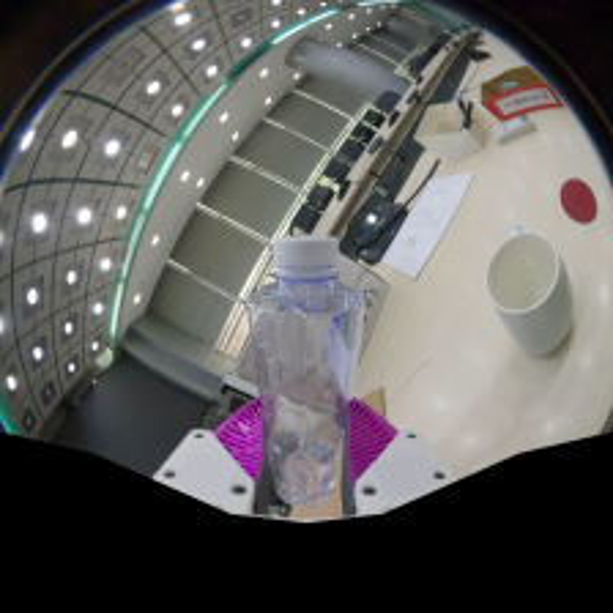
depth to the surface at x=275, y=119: 14.2 feet.
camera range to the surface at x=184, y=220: 14.0 feet.
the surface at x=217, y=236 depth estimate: 15.2 feet.
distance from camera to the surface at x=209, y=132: 9.3 feet.
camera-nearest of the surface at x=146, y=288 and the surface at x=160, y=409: The surface at x=160, y=409.
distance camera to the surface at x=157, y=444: 8.4 feet.
